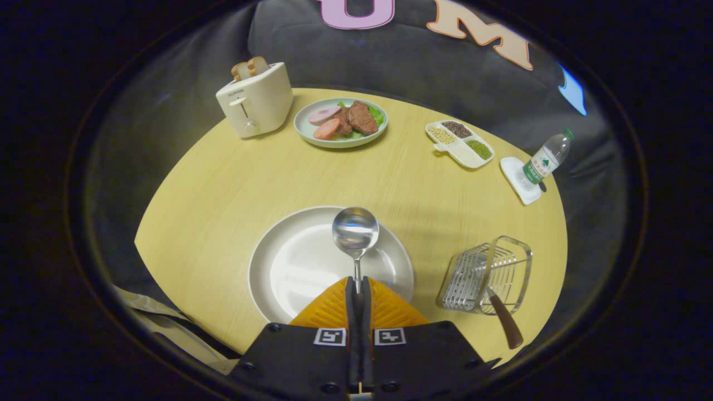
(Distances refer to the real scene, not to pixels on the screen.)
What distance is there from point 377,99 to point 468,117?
1.028 feet

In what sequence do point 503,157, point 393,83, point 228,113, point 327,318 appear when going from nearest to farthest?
point 327,318 < point 228,113 < point 503,157 < point 393,83

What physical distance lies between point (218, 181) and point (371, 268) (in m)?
0.369

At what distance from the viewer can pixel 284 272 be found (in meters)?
0.222

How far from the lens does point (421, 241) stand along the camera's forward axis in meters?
0.260

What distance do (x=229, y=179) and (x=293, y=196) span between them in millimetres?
167

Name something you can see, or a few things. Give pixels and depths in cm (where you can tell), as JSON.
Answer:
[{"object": "water bottle", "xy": [543, 162]}, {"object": "cream toaster", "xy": [255, 100], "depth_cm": 26.0}, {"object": "white plate", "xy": [278, 273], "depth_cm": 22.0}, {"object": "metal spoon", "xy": [355, 231], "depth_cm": 17.0}, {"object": "wire cutlery holder", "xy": [483, 273]}, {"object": "brown handle", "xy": [506, 322]}]

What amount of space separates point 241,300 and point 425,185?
383 mm

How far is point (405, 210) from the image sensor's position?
0.283 m

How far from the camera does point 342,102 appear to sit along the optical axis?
397 mm

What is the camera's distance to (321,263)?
0.234 meters

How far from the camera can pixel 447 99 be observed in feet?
1.437

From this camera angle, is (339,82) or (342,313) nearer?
(342,313)

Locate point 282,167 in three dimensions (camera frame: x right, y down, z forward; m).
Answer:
(-0.148, -0.088, 0.319)

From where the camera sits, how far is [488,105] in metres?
0.377

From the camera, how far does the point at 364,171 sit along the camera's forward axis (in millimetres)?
316

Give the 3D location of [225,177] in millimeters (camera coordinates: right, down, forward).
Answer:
(-288, -74, 310)

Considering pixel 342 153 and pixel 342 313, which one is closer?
pixel 342 313
